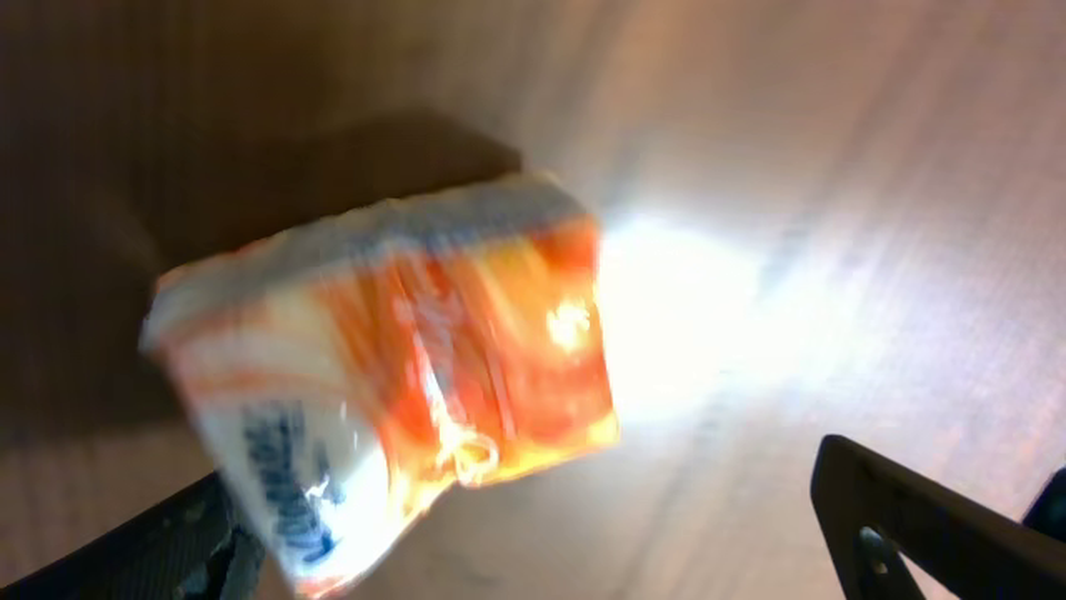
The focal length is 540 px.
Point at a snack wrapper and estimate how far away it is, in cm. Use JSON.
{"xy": [375, 347], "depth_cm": 7.6}
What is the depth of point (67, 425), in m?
0.101
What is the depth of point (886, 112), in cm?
13.8
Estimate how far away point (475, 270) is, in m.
0.079
